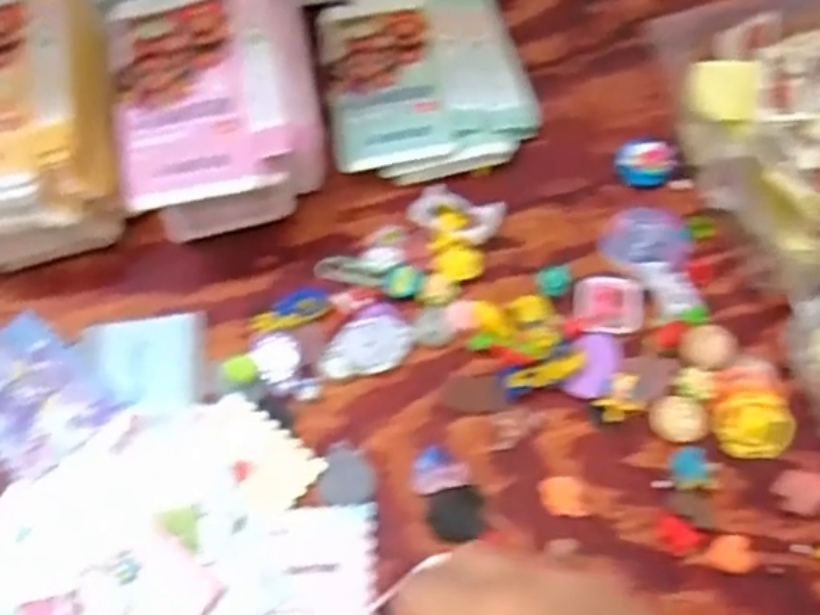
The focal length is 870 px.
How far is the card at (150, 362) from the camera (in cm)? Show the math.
Edges: (79, 346), (204, 346)
Actual size ~ 6.5 cm
Size in pixels = 204 - 79 = 125 px
Distance from the camera = focal length * actual size / size in pixels = 870 * 6.5 / 125 = 45.2 cm
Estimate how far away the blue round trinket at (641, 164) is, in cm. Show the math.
Edges: (613, 163), (678, 163)
Actual size ~ 3.7 cm
Size in pixels = 678 - 613 = 65 px
Distance from the camera = focal length * actual size / size in pixels = 870 * 3.7 / 65 = 49.5 cm
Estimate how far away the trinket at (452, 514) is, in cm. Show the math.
Edges: (425, 514), (485, 514)
Actual size ~ 2.8 cm
Size in pixels = 485 - 425 = 60 px
Distance from the camera = focal length * actual size / size in pixels = 870 * 2.8 / 60 = 40.6 cm
